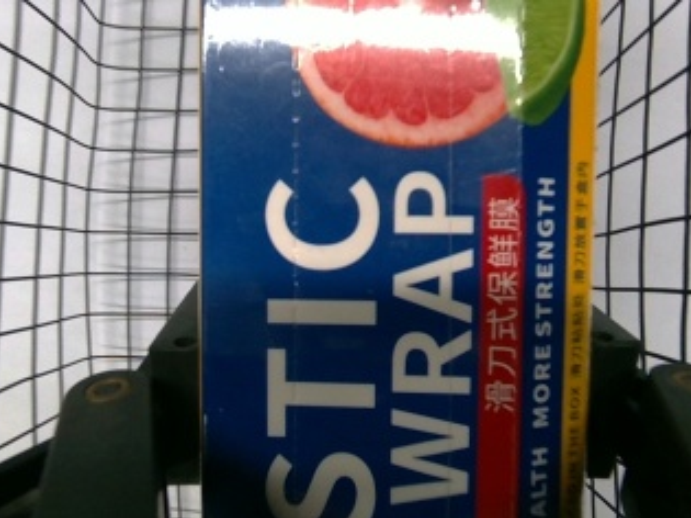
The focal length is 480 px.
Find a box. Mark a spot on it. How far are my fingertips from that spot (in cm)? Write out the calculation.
Where the fingertips would meet: pixel (370, 291), depth ≈ 11.2 cm
Box: pixel (384, 273), depth ≈ 5.7 cm
Forward = object depth − fingertip depth = 5.7 − 11.2 = -5.5 cm
Right of the fingertips ≈ -0.3 cm
Down from the fingertips ≈ -0.5 cm
Straight-line distance = √(forward² + right² + down²) = √((-5.5)² + (-0.3)² + (-0.5)²) = 5.5 cm
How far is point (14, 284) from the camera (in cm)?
16.1
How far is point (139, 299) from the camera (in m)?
0.155
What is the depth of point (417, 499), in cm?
5.9
